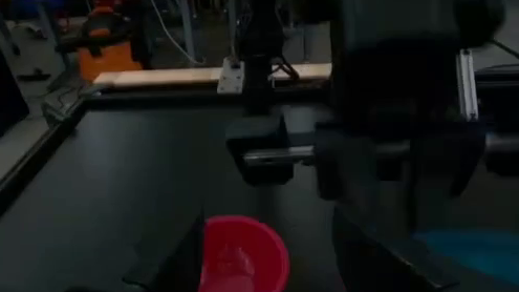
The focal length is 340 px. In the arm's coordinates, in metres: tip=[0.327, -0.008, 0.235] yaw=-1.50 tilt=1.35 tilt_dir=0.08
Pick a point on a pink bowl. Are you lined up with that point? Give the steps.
Pink bowl: at (237, 270)
Going straight down, the gripper lands: below the image
Gap right in the image: about -0.029 m
Gap up in the image: about 0.162 m
Image right, in the arm's axes = (cos(yaw), sin(yaw)) = (cos(-1.50), sin(-1.50)) = (0.071, -0.997)
Image up, in the arm's axes = (-sin(yaw), cos(yaw)) = (0.997, 0.071)
Move = gap right * image right + gap up * image up = -0.029 * (0.071, -0.997) + 0.162 * (0.997, 0.071) = (0.159, 0.040) m
Target = tip + move = (0.327, -0.008) + (0.159, 0.040) = (0.486, 0.032) m
Distance to move = sqrt(0.159^2 + 0.040^2) = 0.164 m
Lined up (within 0.02 m)? 0.164 >= 0.02, so no
